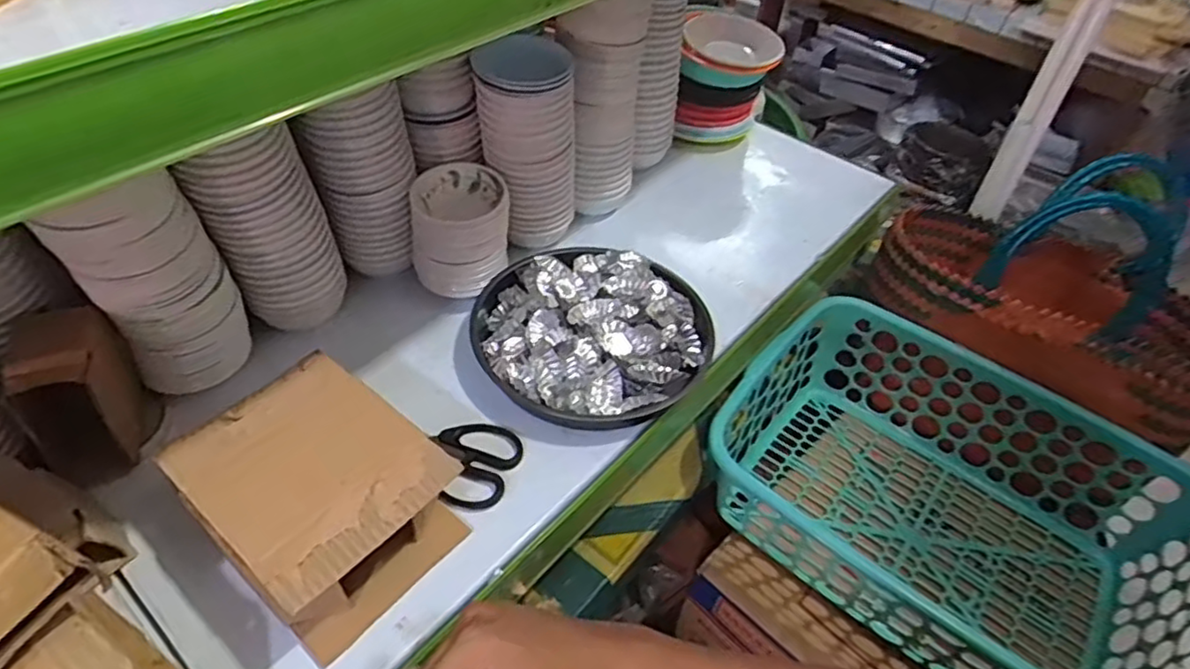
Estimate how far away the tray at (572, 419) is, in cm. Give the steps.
Opposite edges: (468, 338), (714, 338)
Actual size: about 22.5 cm
Apparent size = 714 - 468 = 246 px
Focal length: about 670 px
Distance from the camera = focal length * actual size / apparent size = 670 * 22.5 / 246 = 61.3 cm
